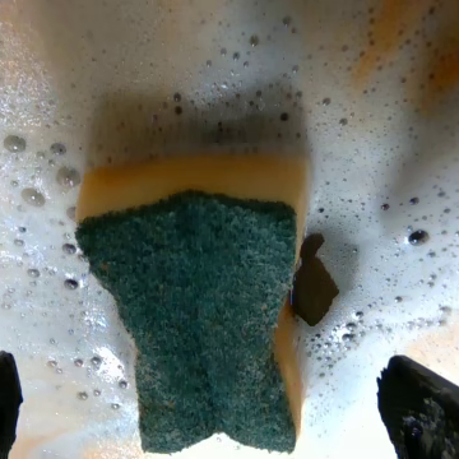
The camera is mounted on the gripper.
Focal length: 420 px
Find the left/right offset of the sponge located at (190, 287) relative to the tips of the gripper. left: 0.1cm
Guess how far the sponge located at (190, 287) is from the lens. roughly 9.3cm
